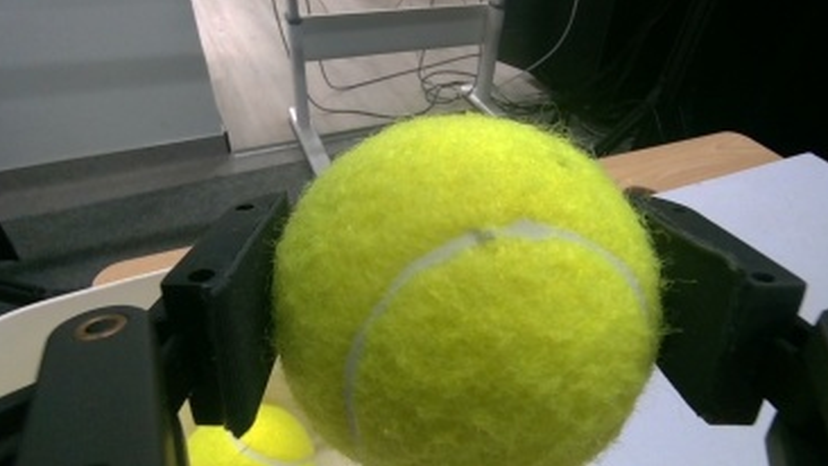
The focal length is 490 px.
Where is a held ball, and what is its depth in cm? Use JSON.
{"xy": [464, 308], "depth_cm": 5.5}
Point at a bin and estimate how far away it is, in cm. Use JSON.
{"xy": [12, 347], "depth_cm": 18.0}
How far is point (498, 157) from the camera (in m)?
0.061
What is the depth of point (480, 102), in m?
2.076
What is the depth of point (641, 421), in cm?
32.4
